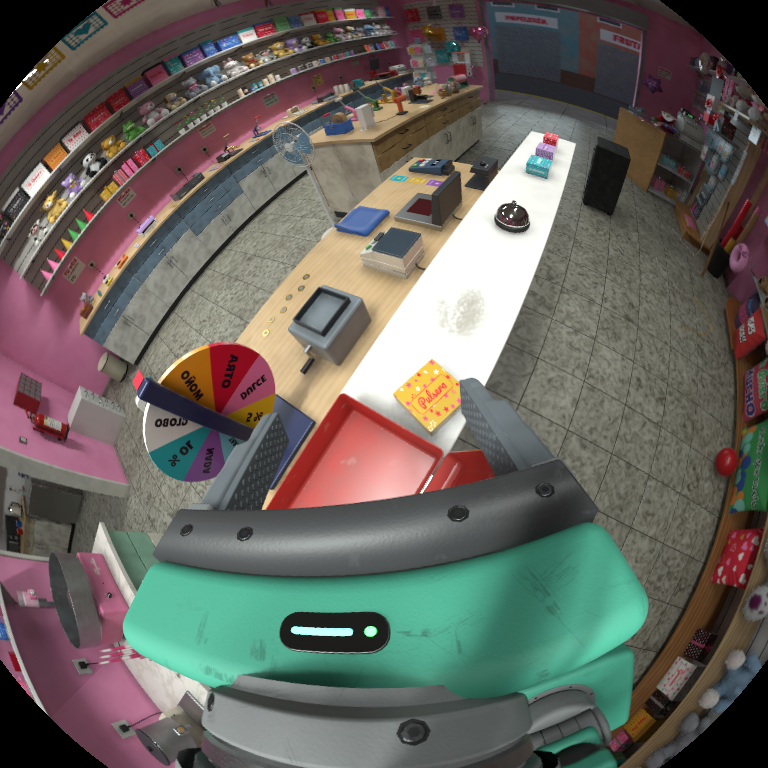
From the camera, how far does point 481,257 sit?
0.510 m

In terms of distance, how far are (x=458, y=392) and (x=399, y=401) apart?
0.278 feet

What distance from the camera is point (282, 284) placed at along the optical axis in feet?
3.162

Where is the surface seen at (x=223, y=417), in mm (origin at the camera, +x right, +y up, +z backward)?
(-310, -65, -488)

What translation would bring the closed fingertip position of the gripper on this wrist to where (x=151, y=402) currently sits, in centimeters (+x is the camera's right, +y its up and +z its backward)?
(-35.0, -1.3, -18.4)

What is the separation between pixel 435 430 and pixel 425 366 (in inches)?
3.73

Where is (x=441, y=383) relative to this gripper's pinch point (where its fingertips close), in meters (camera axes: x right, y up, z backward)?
(0.089, 0.016, -0.247)

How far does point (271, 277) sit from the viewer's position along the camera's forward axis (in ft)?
7.693

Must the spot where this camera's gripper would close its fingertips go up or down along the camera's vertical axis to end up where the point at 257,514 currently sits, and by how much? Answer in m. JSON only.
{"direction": "down", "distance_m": 0.018}

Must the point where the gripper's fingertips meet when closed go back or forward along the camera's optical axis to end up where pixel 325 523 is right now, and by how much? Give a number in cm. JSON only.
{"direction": "back", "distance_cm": 9.3}

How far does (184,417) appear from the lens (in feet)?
1.325

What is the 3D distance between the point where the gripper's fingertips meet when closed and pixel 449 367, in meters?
0.309

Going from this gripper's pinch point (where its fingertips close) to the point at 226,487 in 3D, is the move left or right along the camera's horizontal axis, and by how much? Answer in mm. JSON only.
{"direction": "left", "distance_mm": 53}

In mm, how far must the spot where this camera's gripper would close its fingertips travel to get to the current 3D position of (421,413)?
246

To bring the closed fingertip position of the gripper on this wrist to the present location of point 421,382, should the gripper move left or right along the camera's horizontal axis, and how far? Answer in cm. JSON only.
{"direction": "right", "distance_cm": 6.2}

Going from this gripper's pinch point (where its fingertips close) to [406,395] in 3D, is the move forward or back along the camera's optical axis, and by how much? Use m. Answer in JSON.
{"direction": "forward", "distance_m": 0.252}

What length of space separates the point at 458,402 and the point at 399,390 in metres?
0.086

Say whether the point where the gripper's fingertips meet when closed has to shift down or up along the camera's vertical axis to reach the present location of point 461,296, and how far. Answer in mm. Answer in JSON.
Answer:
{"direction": "up", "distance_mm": 173}

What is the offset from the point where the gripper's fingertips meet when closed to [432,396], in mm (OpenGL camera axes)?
(76, -2, -243)

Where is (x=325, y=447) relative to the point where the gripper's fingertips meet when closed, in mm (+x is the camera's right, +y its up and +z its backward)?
(-82, -82, -270)
